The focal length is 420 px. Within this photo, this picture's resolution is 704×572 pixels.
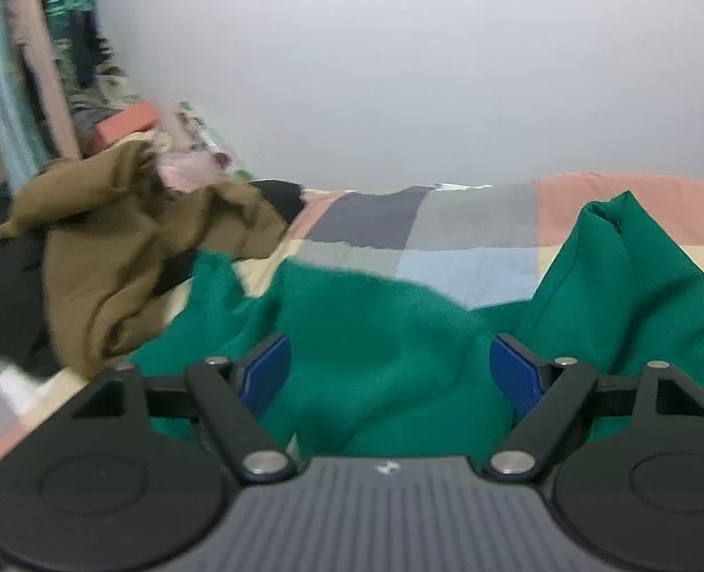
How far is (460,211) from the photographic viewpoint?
0.501 m

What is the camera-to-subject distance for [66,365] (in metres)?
0.395

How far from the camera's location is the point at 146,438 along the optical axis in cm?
5.7

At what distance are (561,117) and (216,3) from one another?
1.332m

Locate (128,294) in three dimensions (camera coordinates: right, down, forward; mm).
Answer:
(-248, 15, 422)

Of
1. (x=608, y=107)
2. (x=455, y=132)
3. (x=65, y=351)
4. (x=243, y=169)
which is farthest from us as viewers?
(x=243, y=169)

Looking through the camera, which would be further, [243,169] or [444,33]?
[243,169]

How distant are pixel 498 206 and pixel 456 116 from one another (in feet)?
3.053

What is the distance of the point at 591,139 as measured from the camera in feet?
3.712

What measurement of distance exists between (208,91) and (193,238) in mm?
1313

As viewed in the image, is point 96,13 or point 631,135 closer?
point 631,135

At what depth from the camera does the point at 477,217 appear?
0.481 metres

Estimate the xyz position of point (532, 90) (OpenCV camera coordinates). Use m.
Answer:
(0.554, -0.600, 1.118)

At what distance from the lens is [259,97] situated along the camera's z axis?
1478mm

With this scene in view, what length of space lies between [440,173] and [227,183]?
1.036m

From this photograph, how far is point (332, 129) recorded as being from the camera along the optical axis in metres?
1.456

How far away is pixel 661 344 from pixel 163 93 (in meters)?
1.975

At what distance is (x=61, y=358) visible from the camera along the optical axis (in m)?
0.396

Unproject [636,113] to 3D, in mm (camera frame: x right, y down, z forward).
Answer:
(883, -522, 1017)

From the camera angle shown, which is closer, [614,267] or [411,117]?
[614,267]

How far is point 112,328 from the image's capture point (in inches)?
15.52

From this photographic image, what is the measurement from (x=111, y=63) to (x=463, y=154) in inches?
67.52

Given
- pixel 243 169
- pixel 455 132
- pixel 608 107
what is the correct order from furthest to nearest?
pixel 243 169 > pixel 455 132 > pixel 608 107
